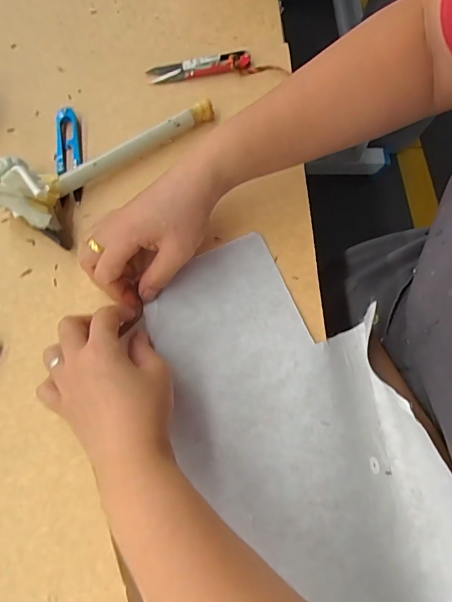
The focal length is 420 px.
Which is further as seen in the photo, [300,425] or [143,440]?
[300,425]

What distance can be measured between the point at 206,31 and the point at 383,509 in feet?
1.58

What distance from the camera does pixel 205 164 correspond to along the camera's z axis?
0.984 feet

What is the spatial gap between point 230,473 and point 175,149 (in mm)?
291

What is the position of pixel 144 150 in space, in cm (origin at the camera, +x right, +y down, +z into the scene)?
(-7.5, -13.9, 38.5)

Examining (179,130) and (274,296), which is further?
(179,130)

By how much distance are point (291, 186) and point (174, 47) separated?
21.4cm

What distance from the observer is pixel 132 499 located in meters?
0.22

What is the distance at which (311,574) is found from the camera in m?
0.28

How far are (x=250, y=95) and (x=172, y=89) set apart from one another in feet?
0.26

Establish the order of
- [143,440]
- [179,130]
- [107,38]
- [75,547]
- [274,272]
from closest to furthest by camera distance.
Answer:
[143,440] < [75,547] < [274,272] < [179,130] < [107,38]

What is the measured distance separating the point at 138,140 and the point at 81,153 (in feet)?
0.20

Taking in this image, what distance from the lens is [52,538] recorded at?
0.29 meters

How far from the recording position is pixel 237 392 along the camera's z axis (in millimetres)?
320

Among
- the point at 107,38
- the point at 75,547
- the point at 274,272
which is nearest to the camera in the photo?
the point at 75,547

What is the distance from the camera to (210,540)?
0.681ft

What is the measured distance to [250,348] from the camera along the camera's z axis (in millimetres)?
331

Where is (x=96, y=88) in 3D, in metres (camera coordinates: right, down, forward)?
(-0.130, -0.213, 0.417)

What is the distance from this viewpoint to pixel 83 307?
13.60 inches

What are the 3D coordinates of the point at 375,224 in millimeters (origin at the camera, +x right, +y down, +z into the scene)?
(213, -108, 593)

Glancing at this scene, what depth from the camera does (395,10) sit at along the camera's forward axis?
29.7cm

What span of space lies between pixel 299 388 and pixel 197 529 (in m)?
0.14

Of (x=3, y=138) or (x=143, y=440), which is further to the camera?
(x=3, y=138)
